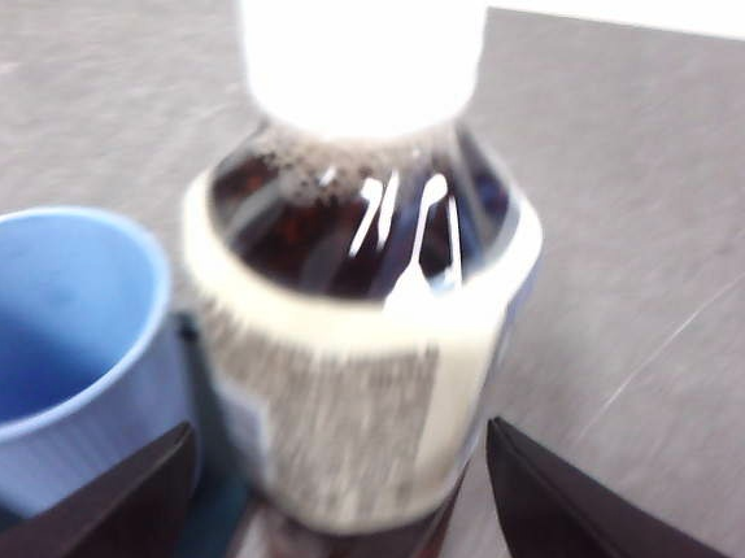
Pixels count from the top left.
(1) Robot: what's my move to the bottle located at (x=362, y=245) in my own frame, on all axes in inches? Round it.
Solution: Right: 0 inches, then up: 2 inches, then back: 1 inch.
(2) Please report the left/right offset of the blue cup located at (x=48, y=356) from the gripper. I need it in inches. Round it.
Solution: Left: 4 inches.
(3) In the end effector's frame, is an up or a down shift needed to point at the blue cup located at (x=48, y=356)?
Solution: To aim directly at the blue cup located at (x=48, y=356), the end effector must shift, in its own frame, down.
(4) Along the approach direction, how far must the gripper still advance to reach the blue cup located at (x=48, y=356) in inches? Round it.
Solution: 4 inches.
